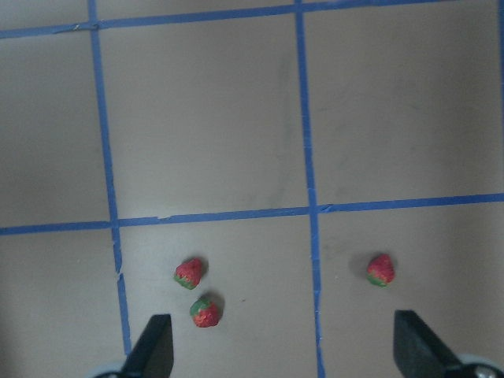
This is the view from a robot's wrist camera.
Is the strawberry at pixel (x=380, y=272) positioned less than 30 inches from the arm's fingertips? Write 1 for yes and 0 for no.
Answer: 1
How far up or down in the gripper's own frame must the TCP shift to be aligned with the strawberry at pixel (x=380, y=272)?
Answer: down by 2.5 inches
